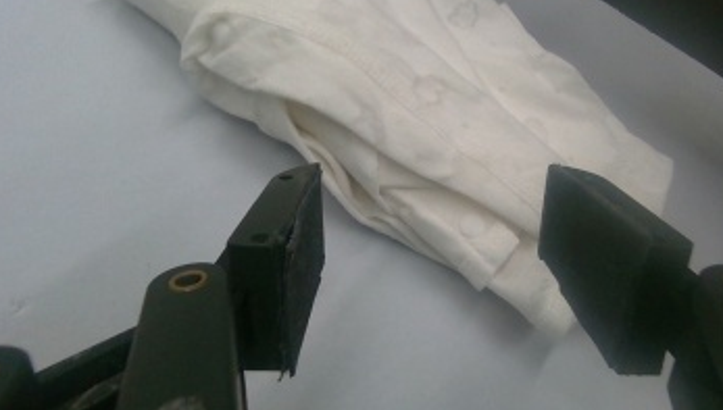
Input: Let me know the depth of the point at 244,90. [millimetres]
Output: 173 millimetres.
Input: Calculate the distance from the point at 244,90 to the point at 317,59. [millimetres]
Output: 33 millimetres.
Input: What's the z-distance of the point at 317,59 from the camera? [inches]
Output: 6.2 inches.
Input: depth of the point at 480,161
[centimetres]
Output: 16.5 centimetres.
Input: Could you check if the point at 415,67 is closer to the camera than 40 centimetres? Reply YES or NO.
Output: YES.
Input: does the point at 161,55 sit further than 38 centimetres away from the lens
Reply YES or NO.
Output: NO.
